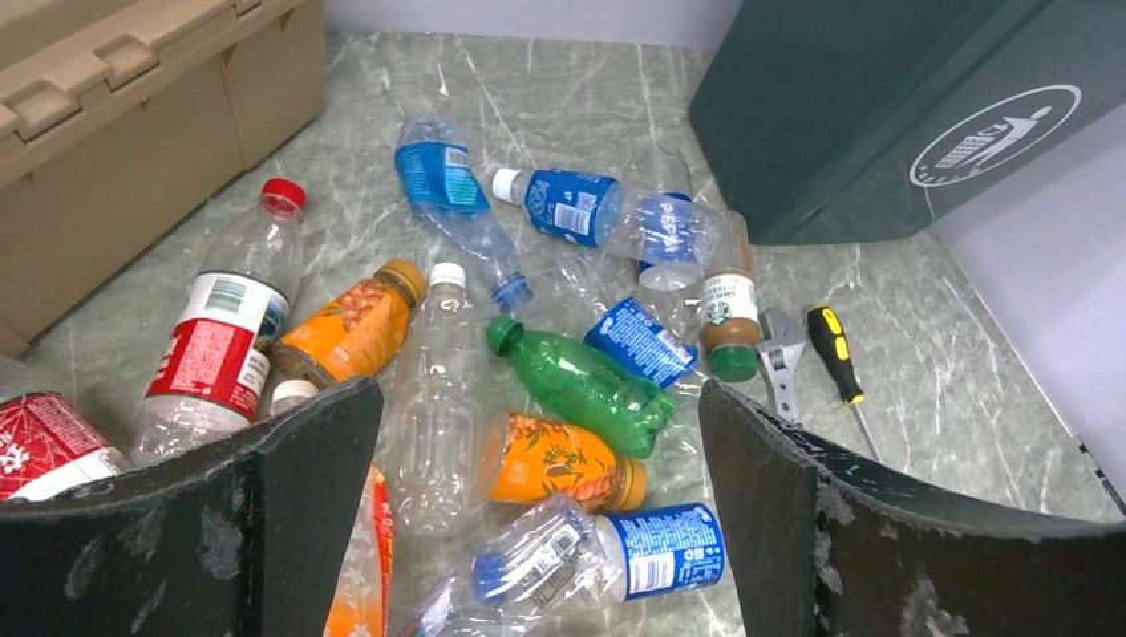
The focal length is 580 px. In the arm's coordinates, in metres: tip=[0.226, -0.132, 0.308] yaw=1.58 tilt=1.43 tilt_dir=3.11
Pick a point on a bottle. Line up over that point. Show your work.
Bottle: at (205, 390)
Spot straight below the gripper: (421, 556)
Error right in the picture ≈ -0.146 m
Error up in the picture ≈ 0.077 m
Picture right, in the arm's axes = (cos(yaw), sin(yaw)) = (cos(1.58), sin(1.58)) = (-0.009, 1.000)
Picture up, in the arm's axes = (-sin(yaw), cos(yaw)) = (-1.000, -0.009)
Move = error right · picture right + error up · picture up = -0.146 · (-0.009, 1.000) + 0.077 · (-1.000, -0.009) = (-0.076, -0.147) m
Goal = tip + move = (0.226, -0.132) + (-0.076, -0.147) = (0.150, -0.279) m
Distance to move = √((-0.076)² + (-0.147)²) = 0.165 m
Lined up before the move (within 0.02 m)? 0.165 ≥ 0.02, so no
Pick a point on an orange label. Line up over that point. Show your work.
Orange label: at (353, 332)
Spot straight below the gripper: (421, 556)
Error right in the picture ≈ -0.069 m
Error up in the picture ≈ 0.131 m
Picture right, in the arm's axes = (cos(yaw), sin(yaw)) = (cos(1.58), sin(1.58)) = (-0.009, 1.000)
Picture up, in the arm's axes = (-sin(yaw), cos(yaw)) = (-1.000, -0.009)
Move = error right · picture right + error up · picture up = -0.069 · (-0.009, 1.000) + 0.131 · (-1.000, -0.009) = (-0.130, -0.070) m
Goal = tip + move = (0.226, -0.132) + (-0.130, -0.070) = (0.096, -0.202) m
Distance to move = √((-0.130)² + (-0.070)²) = 0.148 m
Lined up before the move (within 0.02 m)? 0.148 ≥ 0.02, so no
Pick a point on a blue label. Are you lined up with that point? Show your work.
Blue label: at (669, 536)
Spot straight below the gripper: (421, 556)
Error right in the picture ≈ 0.159 m
Error up in the picture ≈ 0.014 m
Picture right, in the arm's axes = (cos(yaw), sin(yaw)) = (cos(1.58), sin(1.58)) = (-0.009, 1.000)
Picture up, in the arm's axes = (-sin(yaw), cos(yaw)) = (-1.000, -0.009)
Move = error right · picture right + error up · picture up = 0.159 · (-0.009, 1.000) + 0.014 · (-1.000, -0.009) = (-0.015, 0.159) m
Goal = tip + move = (0.226, -0.132) + (-0.015, 0.159) = (0.211, 0.027) m
Distance to move = √((-0.015)² + 0.159²) = 0.160 m
Lined up (within 0.02 m)? 0.160 ≥ 0.02, so no
